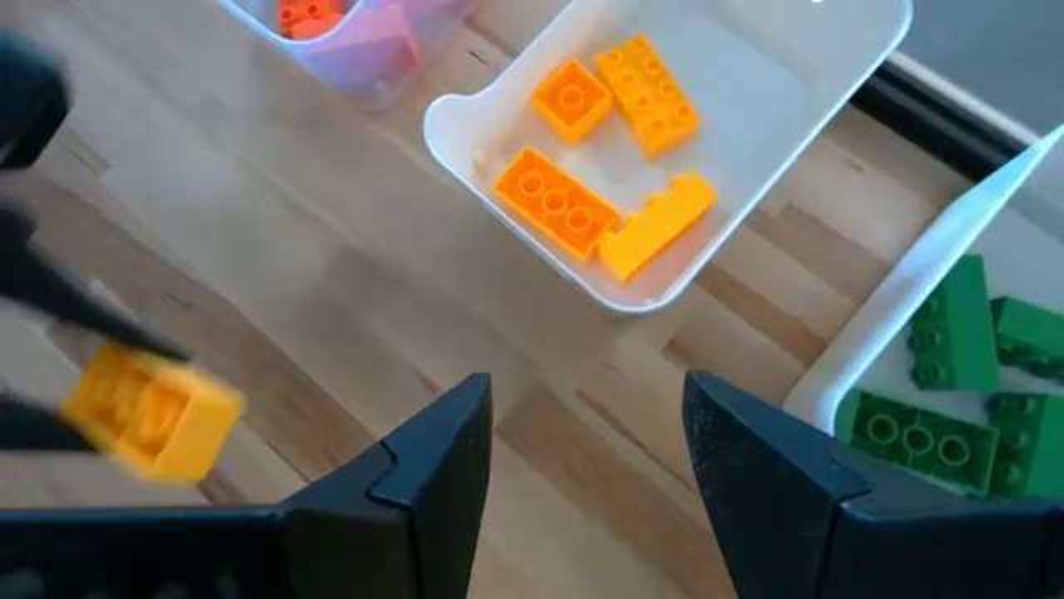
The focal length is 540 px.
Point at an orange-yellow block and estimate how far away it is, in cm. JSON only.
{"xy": [574, 217], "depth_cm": 29.0}
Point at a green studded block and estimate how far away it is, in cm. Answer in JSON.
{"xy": [1028, 326], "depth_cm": 25.1}
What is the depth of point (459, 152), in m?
0.28
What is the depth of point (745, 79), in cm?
32.0
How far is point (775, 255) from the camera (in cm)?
30.4
